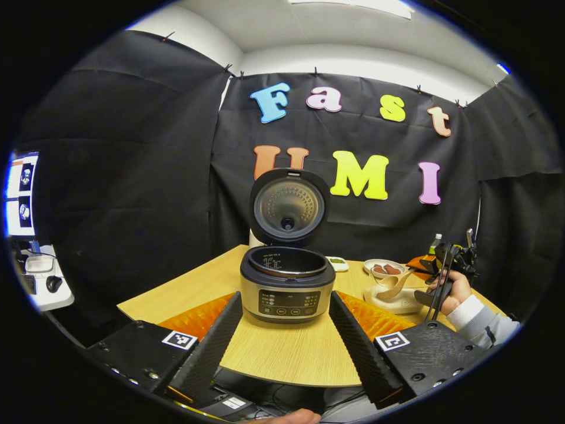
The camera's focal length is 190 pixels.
distance from the spot at pixel [434, 260] to the rice cooker at [286, 287] is roughly 0.307 metres
Of the spot at pixel [379, 169] and the rice cooker at [286, 287], the one sitting further away is the spot at pixel [379, 169].
The spot at pixel [148, 151] has a depth from the camera of 0.636 metres.
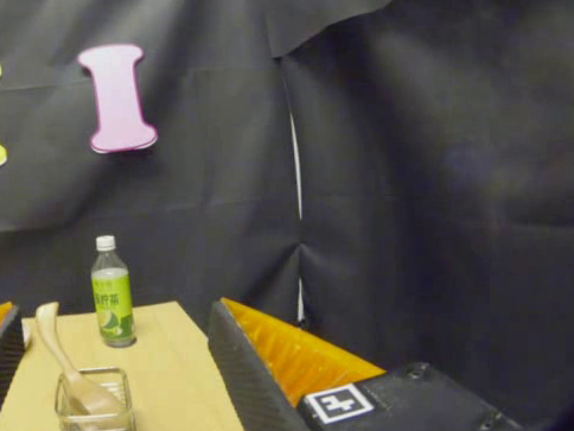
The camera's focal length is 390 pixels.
distance from the spot at pixel [71, 331] to the wooden spoon at [70, 365] is roughly 0.313 metres
Of the spot at pixel [63, 135] and the wooden spoon at [70, 365], the one sitting further away is the spot at pixel [63, 135].
The spot at pixel [58, 299] has a depth from the camera of 0.774 metres.
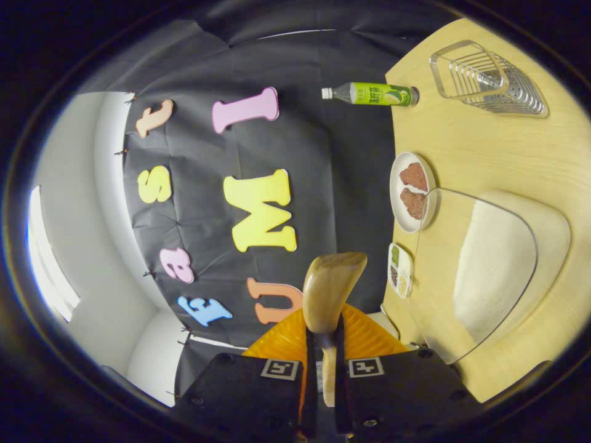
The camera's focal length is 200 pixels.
distance from the spot at pixel [219, 184] to the wooden spoon at [329, 289] is roughly 0.764 metres
Of the wooden spoon at [329, 289] and the spot at pixel [282, 303], the one sitting further away is the spot at pixel [282, 303].
The spot at pixel [219, 184] has a depth from the camera of 0.747 metres.
